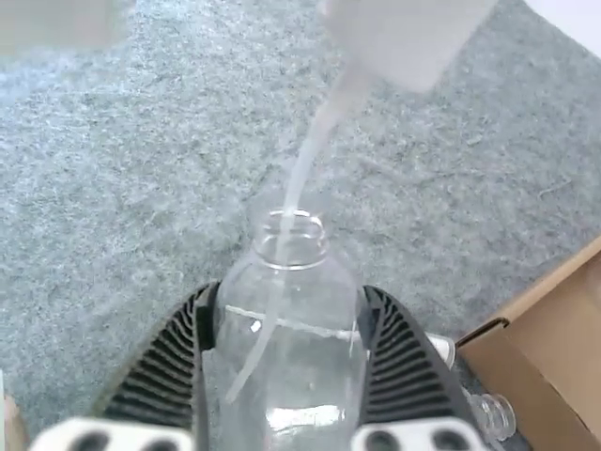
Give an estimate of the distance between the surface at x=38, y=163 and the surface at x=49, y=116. approx. 1.5in
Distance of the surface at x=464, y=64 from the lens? approx. 13.8in
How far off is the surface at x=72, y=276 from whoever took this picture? approx. 9.1in
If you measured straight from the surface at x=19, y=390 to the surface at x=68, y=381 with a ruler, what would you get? approx. 0.9in
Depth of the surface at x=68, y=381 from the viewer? approx. 8.0in
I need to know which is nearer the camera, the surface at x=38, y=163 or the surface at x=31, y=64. the surface at x=38, y=163
